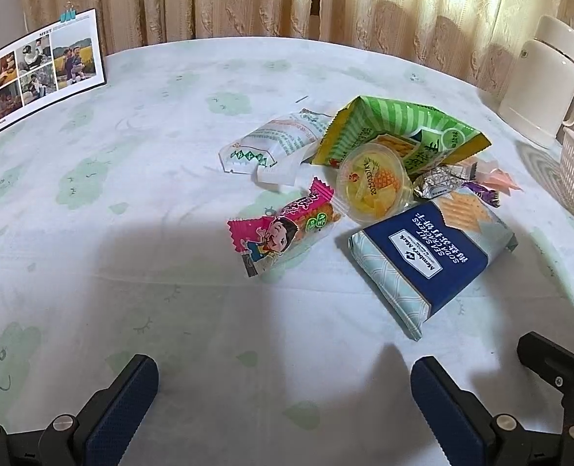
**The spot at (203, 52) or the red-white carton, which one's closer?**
Red-white carton not found

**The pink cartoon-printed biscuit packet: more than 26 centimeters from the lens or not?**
No

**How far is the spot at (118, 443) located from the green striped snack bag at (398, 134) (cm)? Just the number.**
17.9

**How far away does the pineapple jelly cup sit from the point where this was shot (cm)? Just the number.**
16.4

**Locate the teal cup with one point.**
Not in frame

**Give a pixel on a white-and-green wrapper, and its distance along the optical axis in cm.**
(271, 145), 18.8 centimeters

